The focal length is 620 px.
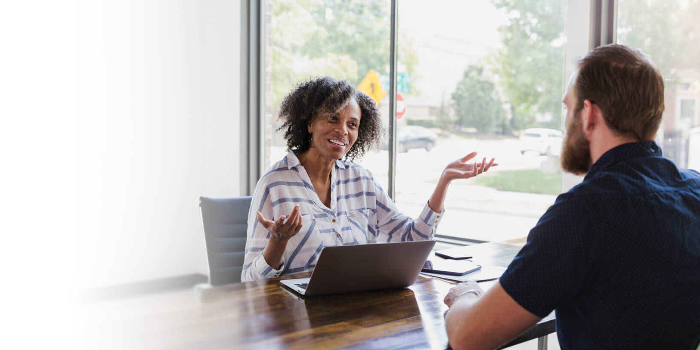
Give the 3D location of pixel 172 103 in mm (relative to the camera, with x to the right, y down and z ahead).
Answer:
(-1326, -536, 4642)

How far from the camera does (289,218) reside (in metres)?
1.66

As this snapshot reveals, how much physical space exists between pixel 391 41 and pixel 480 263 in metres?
2.11

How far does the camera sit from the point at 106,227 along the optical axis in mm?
4365

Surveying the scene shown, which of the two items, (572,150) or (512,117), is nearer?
(572,150)

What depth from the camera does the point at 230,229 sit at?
8.53ft

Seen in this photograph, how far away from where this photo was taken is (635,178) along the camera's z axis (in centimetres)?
114

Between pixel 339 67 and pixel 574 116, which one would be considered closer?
pixel 574 116

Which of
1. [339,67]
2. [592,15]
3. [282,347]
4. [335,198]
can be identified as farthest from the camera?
[339,67]

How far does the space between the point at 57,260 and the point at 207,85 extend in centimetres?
166

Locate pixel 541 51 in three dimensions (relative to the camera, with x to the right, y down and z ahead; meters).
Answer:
(0.99, -0.64, 3.22)

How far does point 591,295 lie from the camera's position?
1.11 metres

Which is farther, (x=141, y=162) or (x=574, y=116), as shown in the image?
(x=141, y=162)

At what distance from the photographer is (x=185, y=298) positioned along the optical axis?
1.57 m

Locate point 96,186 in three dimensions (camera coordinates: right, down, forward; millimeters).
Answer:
(-1762, 81, 4305)

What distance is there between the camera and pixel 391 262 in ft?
5.32

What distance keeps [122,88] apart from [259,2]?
1.19 metres

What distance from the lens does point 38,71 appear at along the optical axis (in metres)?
4.00

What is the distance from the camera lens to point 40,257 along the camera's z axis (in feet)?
13.2

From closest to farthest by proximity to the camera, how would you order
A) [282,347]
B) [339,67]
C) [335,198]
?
1. [282,347]
2. [335,198]
3. [339,67]

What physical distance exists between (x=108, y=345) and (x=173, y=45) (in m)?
3.74

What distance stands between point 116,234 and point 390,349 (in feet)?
12.0

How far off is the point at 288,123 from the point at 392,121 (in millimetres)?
1639
